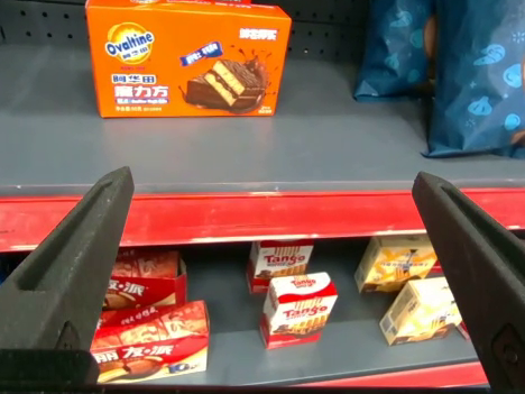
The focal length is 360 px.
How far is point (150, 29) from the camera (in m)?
0.299
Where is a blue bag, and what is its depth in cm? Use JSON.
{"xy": [524, 45], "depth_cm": 32.3}
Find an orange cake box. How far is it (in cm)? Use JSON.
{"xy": [190, 55], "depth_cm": 32.2}
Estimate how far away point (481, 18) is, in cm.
33.1
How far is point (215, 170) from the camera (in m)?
0.304
